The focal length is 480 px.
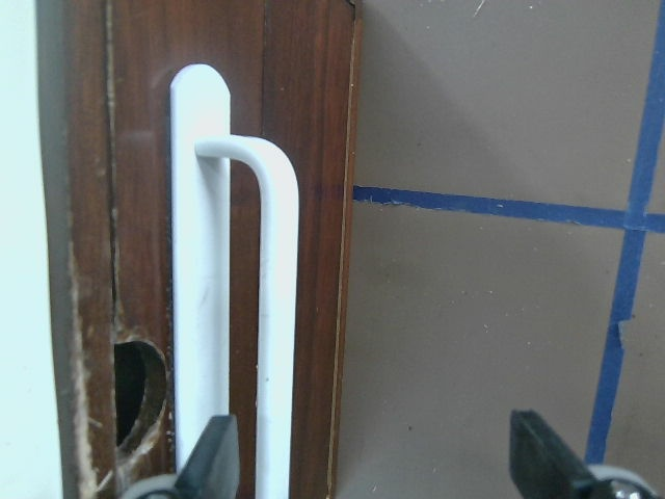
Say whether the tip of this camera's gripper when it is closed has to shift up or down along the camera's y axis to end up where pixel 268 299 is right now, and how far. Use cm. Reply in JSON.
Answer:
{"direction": "up", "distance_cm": 4.2}

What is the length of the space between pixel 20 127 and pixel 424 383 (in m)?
0.27

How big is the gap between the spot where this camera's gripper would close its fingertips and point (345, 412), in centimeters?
18.4

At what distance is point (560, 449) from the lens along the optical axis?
0.397 feet

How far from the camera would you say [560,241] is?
0.27 m

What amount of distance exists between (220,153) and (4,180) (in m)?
0.06

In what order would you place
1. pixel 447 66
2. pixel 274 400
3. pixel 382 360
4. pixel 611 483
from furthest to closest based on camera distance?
pixel 382 360 > pixel 447 66 > pixel 274 400 > pixel 611 483

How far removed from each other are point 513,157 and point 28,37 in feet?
0.77

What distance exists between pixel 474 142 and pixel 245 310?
16.5 centimetres

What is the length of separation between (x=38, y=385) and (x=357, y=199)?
0.22 meters

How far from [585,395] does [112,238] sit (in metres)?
0.26

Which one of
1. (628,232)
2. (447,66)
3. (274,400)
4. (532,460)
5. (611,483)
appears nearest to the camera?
(611,483)

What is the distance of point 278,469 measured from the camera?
0.17 metres

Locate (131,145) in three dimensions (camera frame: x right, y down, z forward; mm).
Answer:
(-57, -30, 135)

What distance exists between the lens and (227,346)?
18.5 centimetres

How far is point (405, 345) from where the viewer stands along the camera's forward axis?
0.31 m

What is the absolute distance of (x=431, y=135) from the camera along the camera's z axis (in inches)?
11.28

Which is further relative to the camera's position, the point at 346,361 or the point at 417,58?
the point at 346,361

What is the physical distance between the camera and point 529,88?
26.3 centimetres

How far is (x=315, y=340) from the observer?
28.3cm

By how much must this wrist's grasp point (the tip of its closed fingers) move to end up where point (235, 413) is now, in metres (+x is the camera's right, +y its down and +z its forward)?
(-0.055, 0.012, 0.047)

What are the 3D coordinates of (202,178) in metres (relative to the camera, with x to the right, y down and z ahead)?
(-0.043, -0.024, 0.157)

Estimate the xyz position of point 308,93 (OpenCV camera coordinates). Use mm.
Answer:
(-13, -77, 235)

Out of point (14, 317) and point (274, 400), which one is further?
point (274, 400)

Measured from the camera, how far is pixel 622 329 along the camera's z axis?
0.26 metres

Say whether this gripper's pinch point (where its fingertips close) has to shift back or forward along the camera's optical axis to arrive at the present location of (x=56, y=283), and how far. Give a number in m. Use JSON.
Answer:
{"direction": "back", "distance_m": 0.039}

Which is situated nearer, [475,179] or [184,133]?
[184,133]
